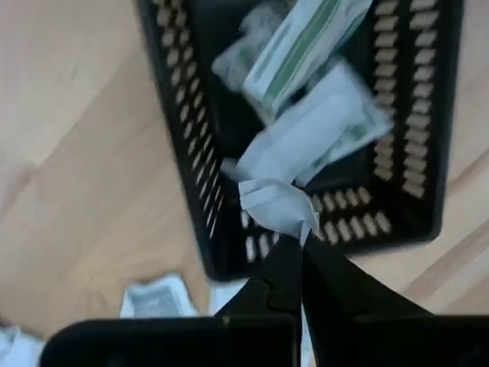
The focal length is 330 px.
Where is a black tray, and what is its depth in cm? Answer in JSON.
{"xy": [377, 192], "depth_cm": 18.3}
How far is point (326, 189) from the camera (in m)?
0.189
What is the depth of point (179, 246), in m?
0.197
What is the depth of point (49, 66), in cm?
14.7
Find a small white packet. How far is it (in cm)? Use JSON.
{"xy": [157, 299], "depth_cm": 20.9}
